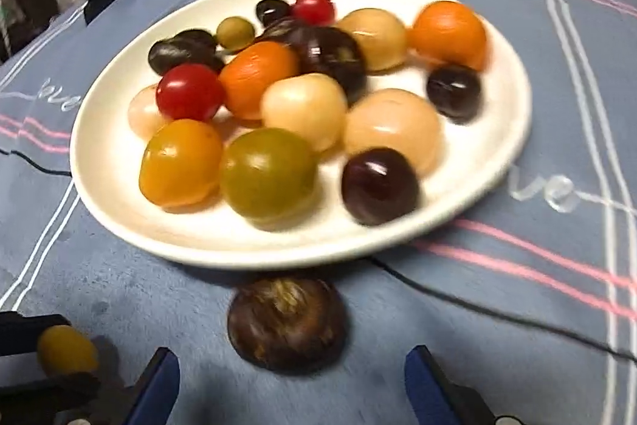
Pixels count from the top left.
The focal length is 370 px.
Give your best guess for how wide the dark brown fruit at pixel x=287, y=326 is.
4.3 centimeters
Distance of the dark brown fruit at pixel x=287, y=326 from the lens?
12.5 centimeters
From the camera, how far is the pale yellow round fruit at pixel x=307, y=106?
15.0 centimeters
